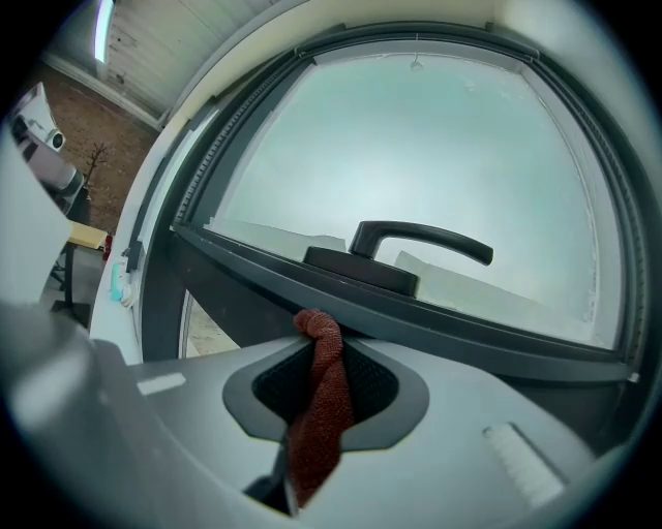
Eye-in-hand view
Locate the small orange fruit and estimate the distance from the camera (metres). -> This image doesn't seem to have a small orange fruit in it.
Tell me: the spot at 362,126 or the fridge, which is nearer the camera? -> No fridge in view, so I can't say.
